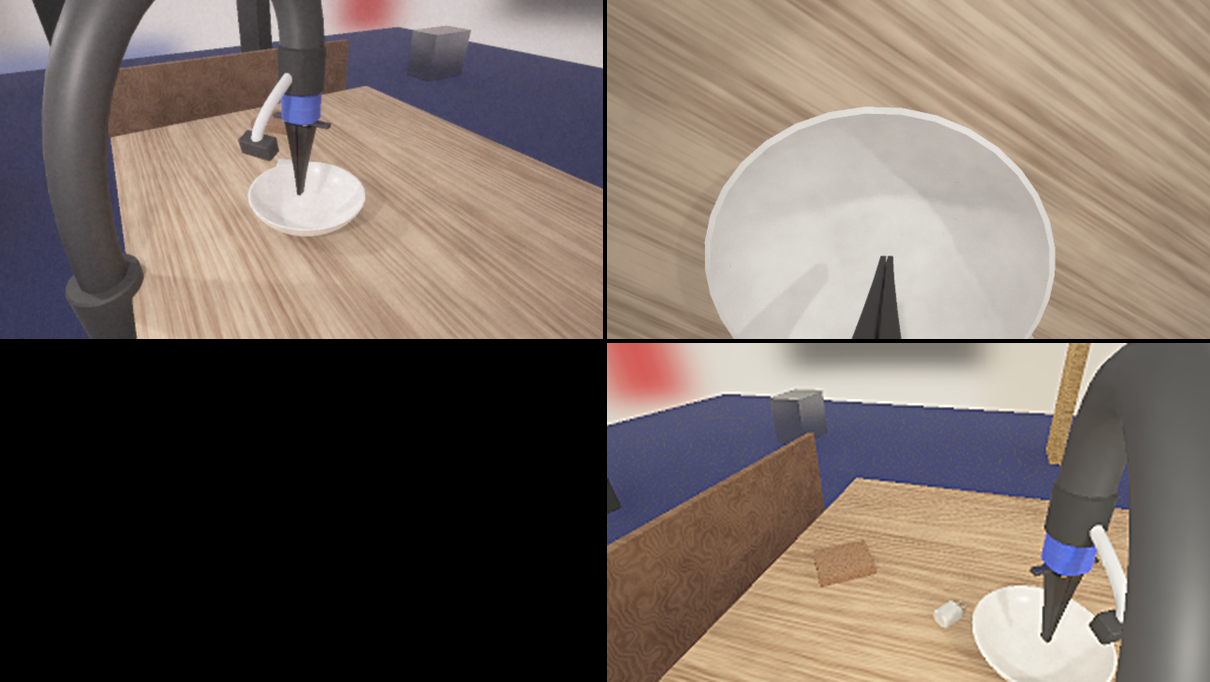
> Tell me the distance from the camera to the point at (x=911, y=136).
(A) 64 mm (B) 281 mm (C) 134 mm
C
> how far away is the point at (x=1042, y=330) from the camera in this shot
(A) 383 mm (B) 206 mm
B
> Tell me the distance from the viewpoint to the bowl near (x=868, y=205).
(A) 242 mm (B) 169 mm (C) 83 mm (D) 119 mm
B
> Compute the norm of the vector from the bowl near (x=868, y=205) to the point at (x=717, y=37).
(A) 27 mm (B) 138 mm (C) 46 mm (D) 80 mm
B
> Which of the point at (x=635, y=247) and the point at (x=717, y=37) is at the greater distance from the camera?
(A) the point at (x=635, y=247) (B) the point at (x=717, y=37)
A
> How far away from the viewer does the point at (x=921, y=110) sit?
(A) 157 mm (B) 261 mm
A
> Please report the distance between the lens and the point at (x=637, y=29).
(A) 302 mm (B) 143 mm
B
